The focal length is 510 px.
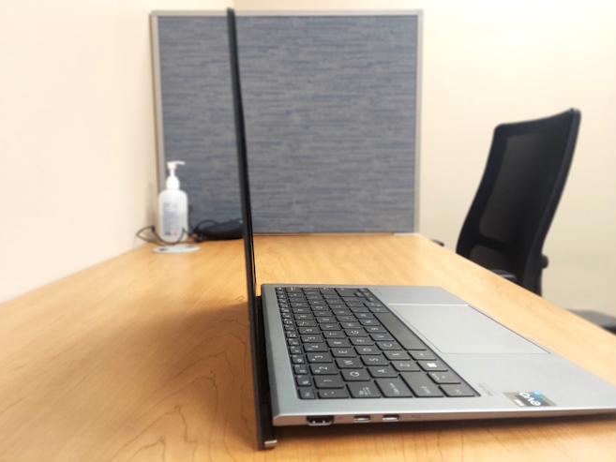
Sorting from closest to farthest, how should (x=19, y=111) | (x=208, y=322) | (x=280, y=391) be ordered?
1. (x=280, y=391)
2. (x=208, y=322)
3. (x=19, y=111)

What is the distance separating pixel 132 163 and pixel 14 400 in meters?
0.91

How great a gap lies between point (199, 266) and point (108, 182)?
0.92 feet

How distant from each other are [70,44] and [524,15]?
2.15 meters

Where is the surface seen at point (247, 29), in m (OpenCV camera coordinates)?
(-0.17, -0.56, 1.42)

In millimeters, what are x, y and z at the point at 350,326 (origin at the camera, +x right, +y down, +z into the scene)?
(40, 91, 486)

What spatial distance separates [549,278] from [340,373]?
7.96ft

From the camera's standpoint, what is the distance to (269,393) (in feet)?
1.13

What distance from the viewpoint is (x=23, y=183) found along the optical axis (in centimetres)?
72

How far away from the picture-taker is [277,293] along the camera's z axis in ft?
2.02

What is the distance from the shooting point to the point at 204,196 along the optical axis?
4.87 ft

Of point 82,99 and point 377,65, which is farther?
point 377,65

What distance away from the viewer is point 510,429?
34cm

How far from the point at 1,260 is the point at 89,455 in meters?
0.46

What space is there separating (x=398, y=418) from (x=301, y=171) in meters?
1.15

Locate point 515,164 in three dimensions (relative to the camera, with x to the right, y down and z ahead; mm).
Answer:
(587, -189, 1443)

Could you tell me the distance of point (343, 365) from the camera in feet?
1.25

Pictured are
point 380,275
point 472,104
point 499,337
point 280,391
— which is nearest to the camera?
point 280,391

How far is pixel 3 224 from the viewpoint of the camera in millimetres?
674

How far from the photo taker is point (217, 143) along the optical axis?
4.82 ft

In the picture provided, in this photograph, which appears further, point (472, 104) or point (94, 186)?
point (472, 104)

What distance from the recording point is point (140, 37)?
1.30 metres

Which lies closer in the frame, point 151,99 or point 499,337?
point 499,337
